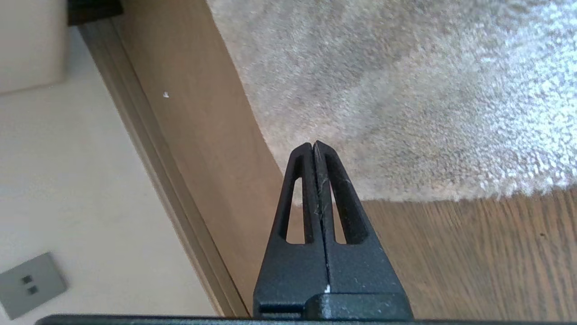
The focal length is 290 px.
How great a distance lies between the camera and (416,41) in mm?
221

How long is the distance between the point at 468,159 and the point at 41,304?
2.397 feet

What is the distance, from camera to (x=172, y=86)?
1.927 ft

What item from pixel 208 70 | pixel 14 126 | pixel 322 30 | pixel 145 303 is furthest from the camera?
pixel 145 303

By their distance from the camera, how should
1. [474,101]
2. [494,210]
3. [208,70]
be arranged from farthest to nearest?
[208,70] > [494,210] > [474,101]

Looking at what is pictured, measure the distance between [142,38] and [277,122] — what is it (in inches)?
16.24

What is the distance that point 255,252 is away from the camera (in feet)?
1.97

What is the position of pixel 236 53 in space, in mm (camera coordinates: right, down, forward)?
(-70, -148, 386)

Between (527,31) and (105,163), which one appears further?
(105,163)

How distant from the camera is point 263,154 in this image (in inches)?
17.60

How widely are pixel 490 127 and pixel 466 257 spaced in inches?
5.15

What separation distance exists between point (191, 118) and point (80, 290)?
16.16 inches

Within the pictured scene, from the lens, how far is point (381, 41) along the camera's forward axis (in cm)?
24.0

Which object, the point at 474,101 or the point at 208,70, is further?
the point at 208,70

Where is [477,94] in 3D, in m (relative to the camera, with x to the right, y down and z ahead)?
(0.134, -0.050, 0.205)

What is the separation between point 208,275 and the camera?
0.72m

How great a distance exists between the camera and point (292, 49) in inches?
12.31

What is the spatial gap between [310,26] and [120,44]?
58.8 cm

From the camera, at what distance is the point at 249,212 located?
21.86 inches

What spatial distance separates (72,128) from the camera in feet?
2.01

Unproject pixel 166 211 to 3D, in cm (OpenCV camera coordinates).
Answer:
(-29.8, 11.3, 70.2)

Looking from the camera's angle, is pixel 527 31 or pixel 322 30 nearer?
pixel 527 31

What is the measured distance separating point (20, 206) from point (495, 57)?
0.75 metres
